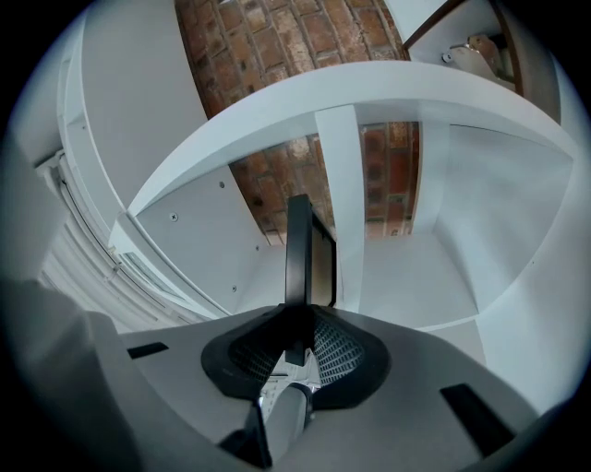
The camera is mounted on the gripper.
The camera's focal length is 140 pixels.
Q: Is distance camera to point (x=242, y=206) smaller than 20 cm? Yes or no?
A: No.
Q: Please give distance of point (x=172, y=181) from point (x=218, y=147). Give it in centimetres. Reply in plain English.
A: distance from point (x=172, y=181) to point (x=218, y=147) is roughly 5.0 cm
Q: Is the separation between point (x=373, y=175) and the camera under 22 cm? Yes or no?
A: No.
